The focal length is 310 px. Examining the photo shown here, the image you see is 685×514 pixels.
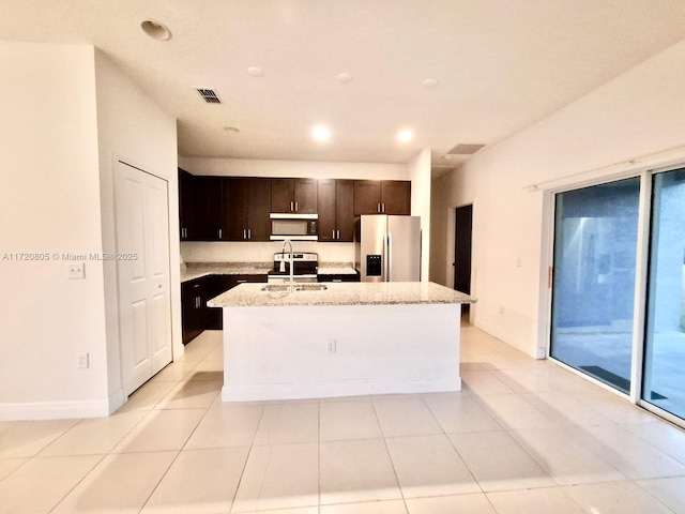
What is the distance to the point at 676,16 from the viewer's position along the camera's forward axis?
187cm

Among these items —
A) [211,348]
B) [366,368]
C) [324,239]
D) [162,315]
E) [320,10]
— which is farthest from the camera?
[324,239]

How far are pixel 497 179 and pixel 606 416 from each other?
2931 mm

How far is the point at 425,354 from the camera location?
2.75 m

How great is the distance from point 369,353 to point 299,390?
68cm

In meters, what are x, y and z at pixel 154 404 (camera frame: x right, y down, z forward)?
(-1.55, 1.22, 2.55)

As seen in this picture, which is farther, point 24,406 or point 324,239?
point 324,239

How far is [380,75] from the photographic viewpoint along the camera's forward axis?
254 centimetres

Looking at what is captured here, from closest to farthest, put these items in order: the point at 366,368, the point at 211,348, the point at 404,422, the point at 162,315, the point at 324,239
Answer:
the point at 404,422
the point at 366,368
the point at 162,315
the point at 211,348
the point at 324,239

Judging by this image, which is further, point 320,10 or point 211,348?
point 211,348

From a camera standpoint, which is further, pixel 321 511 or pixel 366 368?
pixel 366 368

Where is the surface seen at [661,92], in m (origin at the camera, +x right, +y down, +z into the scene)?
(2.33, -1.20, 2.25)

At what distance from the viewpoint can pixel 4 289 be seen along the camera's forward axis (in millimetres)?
2234

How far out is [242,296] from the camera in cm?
258

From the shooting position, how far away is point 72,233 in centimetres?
226

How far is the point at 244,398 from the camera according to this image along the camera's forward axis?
8.46 ft

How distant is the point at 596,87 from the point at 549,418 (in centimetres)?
281

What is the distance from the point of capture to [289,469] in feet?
5.93

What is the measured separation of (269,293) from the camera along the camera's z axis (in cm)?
268

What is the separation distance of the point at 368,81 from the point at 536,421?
3.00 meters

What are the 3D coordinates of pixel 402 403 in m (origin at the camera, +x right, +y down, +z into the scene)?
(0.50, 1.21, 2.55)

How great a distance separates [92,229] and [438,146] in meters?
4.01

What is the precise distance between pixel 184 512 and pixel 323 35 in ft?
9.41
